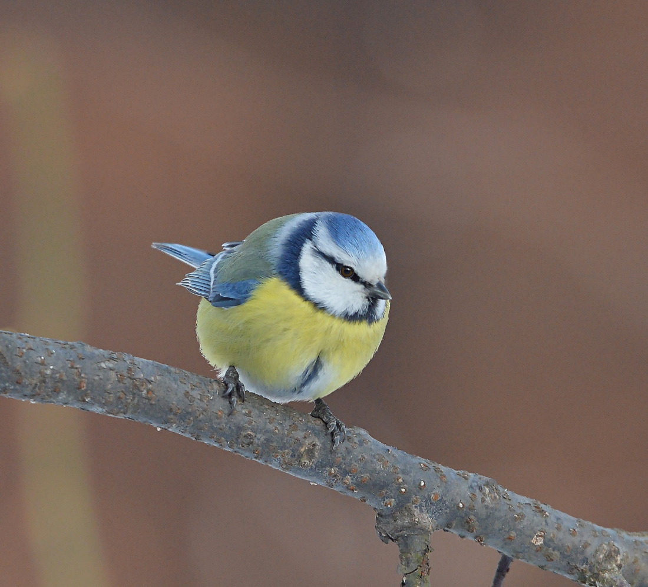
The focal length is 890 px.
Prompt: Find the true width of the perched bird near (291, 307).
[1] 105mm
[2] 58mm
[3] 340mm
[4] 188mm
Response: 2

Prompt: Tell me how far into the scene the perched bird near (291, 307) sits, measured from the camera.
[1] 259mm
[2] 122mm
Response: 1

